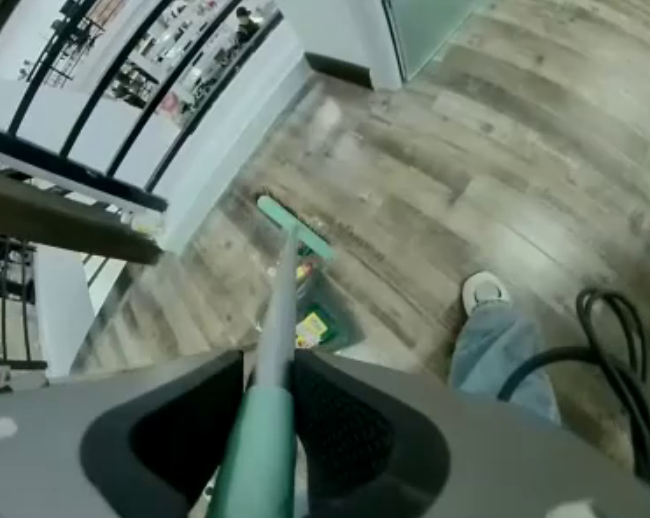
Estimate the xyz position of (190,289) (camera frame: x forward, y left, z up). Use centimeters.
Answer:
(103.3, 56.6, -14.3)

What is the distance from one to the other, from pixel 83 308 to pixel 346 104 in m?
2.75

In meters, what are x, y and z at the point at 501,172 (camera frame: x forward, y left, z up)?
(0.696, -0.519, 0.232)

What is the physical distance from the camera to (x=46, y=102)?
43.4 centimetres

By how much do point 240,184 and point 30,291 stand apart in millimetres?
2905

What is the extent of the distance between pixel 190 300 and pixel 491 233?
3.598 ft

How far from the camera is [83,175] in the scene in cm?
66.5

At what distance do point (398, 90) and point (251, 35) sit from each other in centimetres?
61.3

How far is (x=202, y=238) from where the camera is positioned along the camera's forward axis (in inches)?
41.43

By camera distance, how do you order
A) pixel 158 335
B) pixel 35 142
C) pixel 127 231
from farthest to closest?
pixel 158 335 → pixel 127 231 → pixel 35 142

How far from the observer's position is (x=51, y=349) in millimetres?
1378

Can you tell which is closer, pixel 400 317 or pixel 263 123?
pixel 400 317

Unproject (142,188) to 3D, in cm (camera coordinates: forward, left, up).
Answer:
(89.5, 74.2, 28.2)

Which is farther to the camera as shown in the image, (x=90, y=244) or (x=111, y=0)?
(x=90, y=244)

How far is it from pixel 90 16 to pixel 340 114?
0.91 m

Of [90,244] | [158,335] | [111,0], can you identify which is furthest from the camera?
[158,335]

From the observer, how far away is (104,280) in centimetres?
243.0

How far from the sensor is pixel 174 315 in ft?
3.42

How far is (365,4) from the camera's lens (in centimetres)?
52.4

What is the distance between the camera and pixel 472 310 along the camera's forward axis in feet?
2.14

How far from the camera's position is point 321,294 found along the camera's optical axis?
2.734ft

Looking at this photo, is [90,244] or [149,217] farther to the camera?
[149,217]

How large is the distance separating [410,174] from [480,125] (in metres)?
0.28
